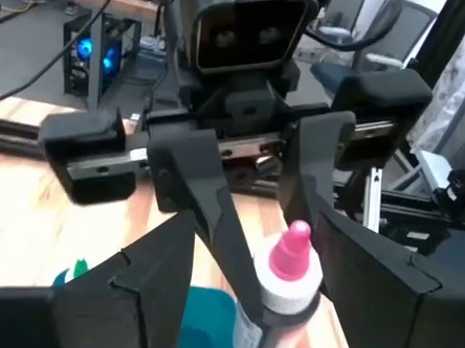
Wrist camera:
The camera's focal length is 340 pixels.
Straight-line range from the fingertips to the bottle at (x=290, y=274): 26 millimeters.
